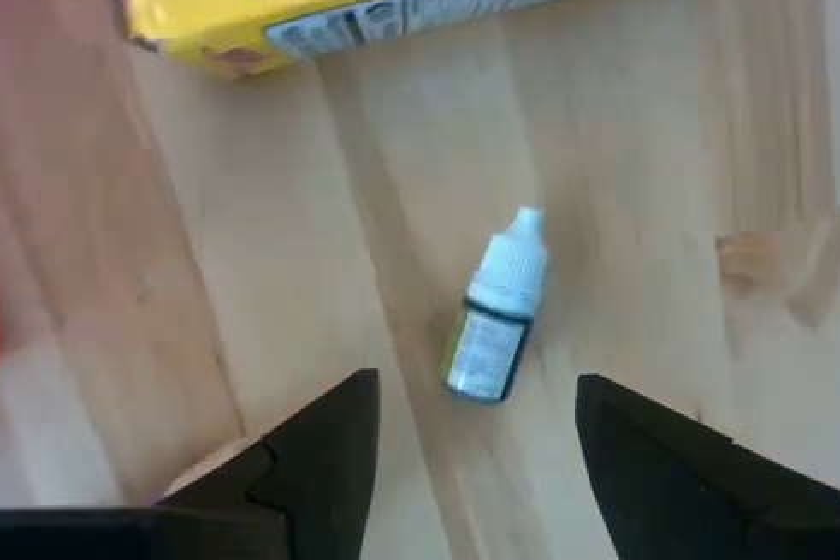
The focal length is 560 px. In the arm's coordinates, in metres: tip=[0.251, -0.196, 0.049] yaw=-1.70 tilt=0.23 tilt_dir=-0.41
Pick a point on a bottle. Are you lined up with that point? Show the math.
Bottle: pixel (502, 300)
Going straight down, the gripper lands at: (464, 364)
Offset right in the image ≈ 0.009 m
Offset up in the image ≈ 0.016 m
Image right, in the arm's axes = (cos(yaw), sin(yaw)) = (cos(-1.70), sin(-1.70)) = (-0.129, -0.992)
Image up, in the arm's axes = (-sin(yaw), cos(yaw)) = (0.992, -0.129)
Move = offset right × image right + offset up × image up = 0.009 × (-0.129, -0.992) + 0.016 × (0.992, -0.129) = (0.015, -0.011) m
Target = tip + move = (0.251, -0.196) + (0.015, -0.011) = (0.266, -0.207) m
Length of the move = √(0.015² + (-0.011)²) = 0.019 m
Lined up (within 0.02 m)? 0.019 < 0.02, so yes
